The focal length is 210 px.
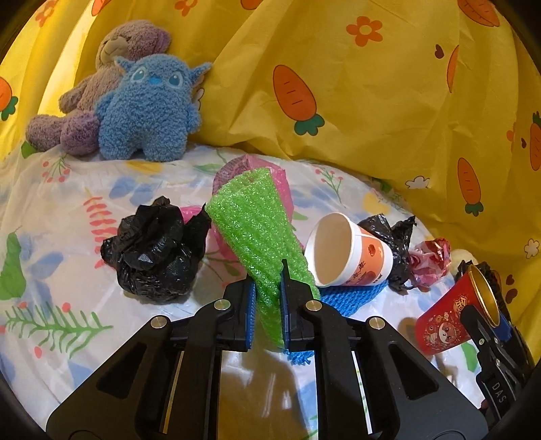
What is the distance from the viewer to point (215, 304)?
7.8cm

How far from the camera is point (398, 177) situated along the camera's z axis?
16.08 inches

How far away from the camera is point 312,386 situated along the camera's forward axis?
0.12m

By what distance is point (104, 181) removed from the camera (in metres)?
0.21

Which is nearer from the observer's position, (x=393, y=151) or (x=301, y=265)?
(x=301, y=265)

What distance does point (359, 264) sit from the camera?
164 mm

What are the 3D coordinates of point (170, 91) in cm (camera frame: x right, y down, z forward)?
(-15.9, -20.0, 26.2)

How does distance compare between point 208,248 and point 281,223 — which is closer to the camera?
point 281,223

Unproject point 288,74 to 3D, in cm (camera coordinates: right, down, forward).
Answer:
(4.1, -28.6, 34.5)

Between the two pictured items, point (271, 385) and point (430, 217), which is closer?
point (271, 385)

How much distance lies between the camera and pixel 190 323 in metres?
0.07

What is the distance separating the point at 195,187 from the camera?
27.4 centimetres

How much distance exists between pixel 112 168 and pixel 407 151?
1.760 ft

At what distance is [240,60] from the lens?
262mm

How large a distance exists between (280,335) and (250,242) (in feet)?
0.24

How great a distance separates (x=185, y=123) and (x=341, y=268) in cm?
32.6

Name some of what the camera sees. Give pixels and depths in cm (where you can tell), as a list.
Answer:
- blue foam net (351, 294)
- pink bag (285, 190): 17.7 cm
- green foam net (253, 220)
- white paper cup (348, 254): 15.9 cm
- flowered sheet (67, 210)
- crumpled black bag (155, 254): 11.0 cm

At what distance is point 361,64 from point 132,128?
0.43 m
